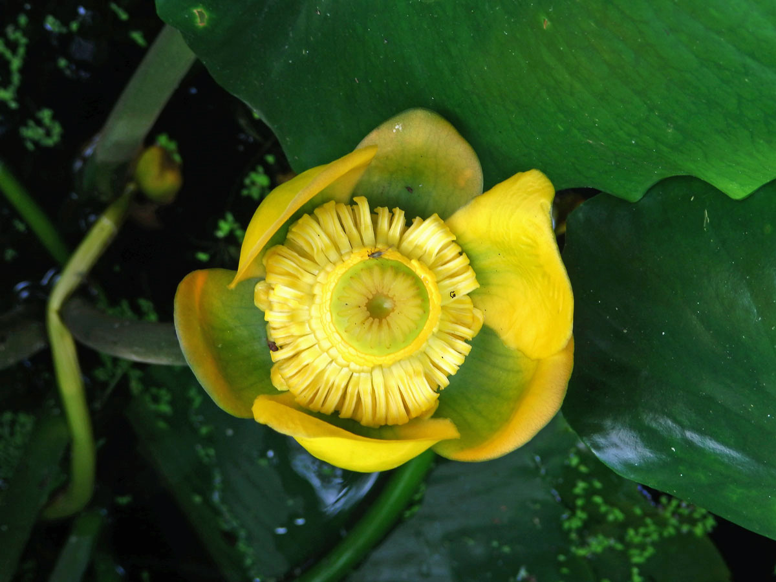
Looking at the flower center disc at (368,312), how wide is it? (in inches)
1.3 inches
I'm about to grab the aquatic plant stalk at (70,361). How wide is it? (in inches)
0.2 inches
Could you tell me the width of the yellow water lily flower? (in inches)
2.4 inches
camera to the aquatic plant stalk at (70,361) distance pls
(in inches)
7.3 inches
